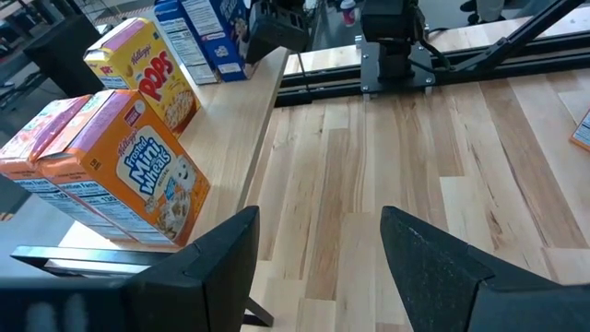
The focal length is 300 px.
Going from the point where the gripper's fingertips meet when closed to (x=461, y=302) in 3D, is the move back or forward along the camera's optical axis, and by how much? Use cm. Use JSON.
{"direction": "back", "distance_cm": 4.7}

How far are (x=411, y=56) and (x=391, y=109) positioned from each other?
106 millimetres

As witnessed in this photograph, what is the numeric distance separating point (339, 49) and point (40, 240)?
215.2 centimetres

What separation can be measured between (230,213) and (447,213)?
0.896 ft

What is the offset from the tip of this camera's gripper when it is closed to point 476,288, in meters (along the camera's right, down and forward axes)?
(0.025, 0.004, -0.051)

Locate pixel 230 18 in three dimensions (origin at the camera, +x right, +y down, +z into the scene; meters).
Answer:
(-0.083, -0.188, 0.373)

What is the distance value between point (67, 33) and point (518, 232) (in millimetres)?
3579

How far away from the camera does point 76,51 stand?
9.048 ft

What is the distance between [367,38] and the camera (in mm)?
482

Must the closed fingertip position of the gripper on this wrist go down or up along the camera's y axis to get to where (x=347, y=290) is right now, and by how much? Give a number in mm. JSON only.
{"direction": "down", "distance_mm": 124}

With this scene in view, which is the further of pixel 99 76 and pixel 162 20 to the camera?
pixel 162 20

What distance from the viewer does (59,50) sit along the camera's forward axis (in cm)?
262.2

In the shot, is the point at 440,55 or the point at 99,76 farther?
the point at 440,55

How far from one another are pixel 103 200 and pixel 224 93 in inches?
9.71

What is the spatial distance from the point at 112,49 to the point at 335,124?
0.354 m

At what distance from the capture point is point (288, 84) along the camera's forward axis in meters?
0.628

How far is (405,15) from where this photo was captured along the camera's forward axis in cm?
43.6

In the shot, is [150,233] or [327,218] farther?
[327,218]

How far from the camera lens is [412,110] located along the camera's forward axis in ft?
1.675

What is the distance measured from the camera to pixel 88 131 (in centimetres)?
19.2

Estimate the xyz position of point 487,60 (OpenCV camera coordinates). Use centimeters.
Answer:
(31.3, -17.8, 48.6)

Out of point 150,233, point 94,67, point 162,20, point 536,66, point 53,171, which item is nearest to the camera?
point 53,171

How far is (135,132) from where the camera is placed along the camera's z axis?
0.219 metres

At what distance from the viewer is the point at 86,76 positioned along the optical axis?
2835mm

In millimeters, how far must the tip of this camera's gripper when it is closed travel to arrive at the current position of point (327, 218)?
316

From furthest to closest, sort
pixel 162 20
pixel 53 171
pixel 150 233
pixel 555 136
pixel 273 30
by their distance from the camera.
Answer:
pixel 555 136, pixel 162 20, pixel 273 30, pixel 150 233, pixel 53 171

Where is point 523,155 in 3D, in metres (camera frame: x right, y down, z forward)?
(0.308, -0.018, 0.402)
